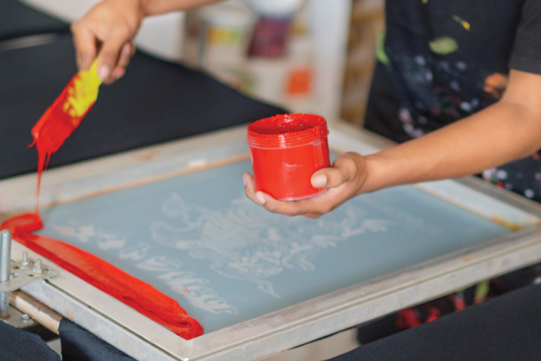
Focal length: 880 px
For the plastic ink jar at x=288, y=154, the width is 9.6 cm.
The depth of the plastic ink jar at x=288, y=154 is 96.1 cm.
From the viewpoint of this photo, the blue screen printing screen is 112.5 cm away.
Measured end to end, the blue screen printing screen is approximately 59.9 cm.
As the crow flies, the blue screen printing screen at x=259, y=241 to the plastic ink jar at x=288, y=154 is 19.8 cm.
